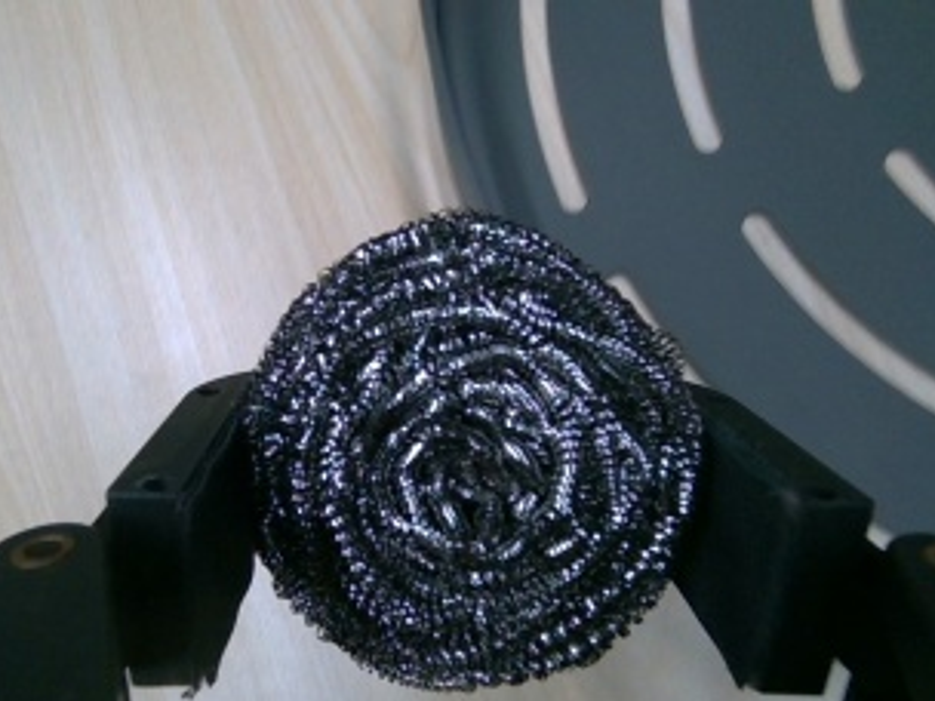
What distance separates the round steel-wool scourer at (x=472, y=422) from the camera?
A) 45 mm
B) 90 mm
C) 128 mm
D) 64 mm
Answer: D)
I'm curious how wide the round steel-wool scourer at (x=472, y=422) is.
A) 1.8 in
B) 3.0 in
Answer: A)
